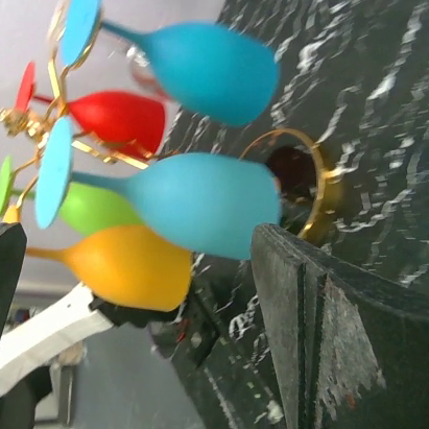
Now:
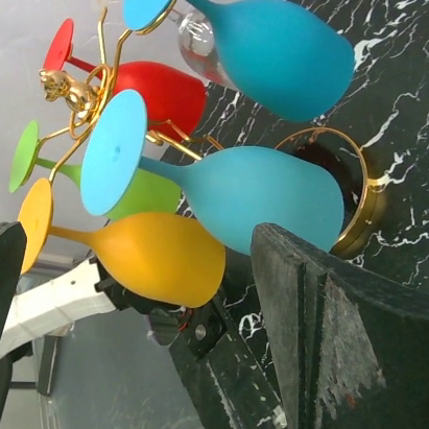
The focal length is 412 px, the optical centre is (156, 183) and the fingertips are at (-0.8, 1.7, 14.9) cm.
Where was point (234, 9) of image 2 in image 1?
[157, 36]
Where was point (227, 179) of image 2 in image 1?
[166, 186]
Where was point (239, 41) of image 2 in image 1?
[169, 62]
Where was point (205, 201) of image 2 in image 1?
[149, 209]
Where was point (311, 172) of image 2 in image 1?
[243, 171]
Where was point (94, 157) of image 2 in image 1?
[44, 179]
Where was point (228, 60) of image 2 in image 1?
[164, 80]
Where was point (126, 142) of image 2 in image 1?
[62, 162]
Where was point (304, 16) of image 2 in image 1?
[223, 32]
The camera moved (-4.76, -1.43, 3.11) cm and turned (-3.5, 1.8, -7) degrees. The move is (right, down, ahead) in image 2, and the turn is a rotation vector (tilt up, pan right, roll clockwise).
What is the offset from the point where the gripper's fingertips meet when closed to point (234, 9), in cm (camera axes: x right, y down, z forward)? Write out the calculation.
Same point in image 1: (157, 36)
Lens distortion: small
Corrected for the turn = (157, 36) rotated by (3.5, -1.8, 7) degrees = (164, 8)
Shift in x = 164 - 234 = -70 px
Pixels from centre = 164 - 156 = 8 px
Depth = (focal length * move right - pixels from centre * move ahead) / shift = (412 * (-4.76) - 8 * 3.11) / (-70) = (-1961.12 - 24.88) / (-70) = -1986 / (-70) = 28.4 cm
Right of the camera = (x - centre x) * depth / focal length = (234 - 156) * 28.4 / 412 = 5.4 cm
Down from the camera = (y - centre y) * depth / focal length = (9 - 183) * 28.4 / 412 = -12.0 cm
Offset = (right, down, depth) - fingertips = (5.4, -12.0, 28.4) - (-0.8, 1.7, 14.9) = (6.2, -13.7, 13.5) cm
Between the fingers? no
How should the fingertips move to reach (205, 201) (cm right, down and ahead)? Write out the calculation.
Same point in image 1: (149, 209)
Lens distortion: small
Corrected for the turn = (149, 209) rotated by (3.5, -1.8, 7) degrees = (135, 182)
Shift in x = 135 - 205 = -70 px
Pixels from centre = 135 - 156 = -21 px
Depth = (focal length * move right - pixels from centre * move ahead) / shift = (412 * (-4.76) - (-21) * 3.11) / (-70) = (-1961.12 - (-65.31)) / (-70) = -1895.81 / (-70) = 27.1 cm
Right of the camera = (x - centre x) * depth / focal length = (205 - 156) * 27.1 / 412 = 3.2 cm
Down from the camera = (y - centre y) * depth / focal length = (201 - 183) * 27.1 / 412 = 1.2 cm
Offset = (right, down, depth) - fingertips = (3.2, 1.2, 27.1) - (-0.8, 1.7, 14.9) = (4.0, -0.5, 12.2) cm
Between the fingers? no
